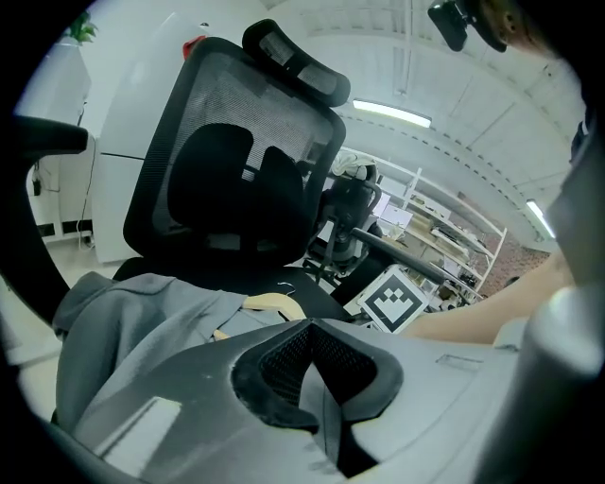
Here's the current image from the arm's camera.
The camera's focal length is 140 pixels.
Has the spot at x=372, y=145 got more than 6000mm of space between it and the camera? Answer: no
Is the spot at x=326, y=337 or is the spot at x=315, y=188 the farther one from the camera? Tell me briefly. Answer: The spot at x=315, y=188, I'd say.
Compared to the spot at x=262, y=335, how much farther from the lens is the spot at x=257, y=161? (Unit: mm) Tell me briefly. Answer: 223mm.
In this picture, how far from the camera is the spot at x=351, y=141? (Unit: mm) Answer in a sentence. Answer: The spot at x=351, y=141 sits about 2643mm away.
